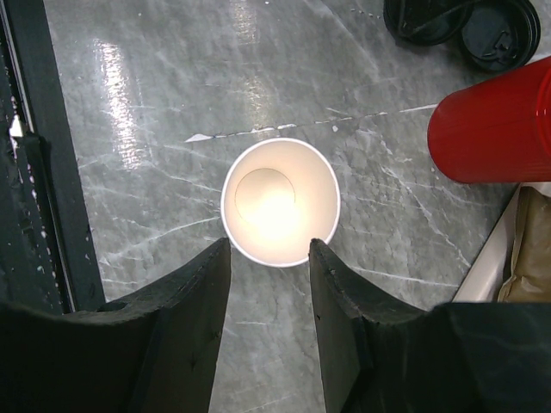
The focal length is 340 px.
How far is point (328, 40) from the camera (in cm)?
34.9
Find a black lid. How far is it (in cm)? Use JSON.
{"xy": [502, 32], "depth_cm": 36.1}
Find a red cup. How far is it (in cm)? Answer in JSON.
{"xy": [491, 128], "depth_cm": 28.9}
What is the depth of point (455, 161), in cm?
34.7
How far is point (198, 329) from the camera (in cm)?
9.4
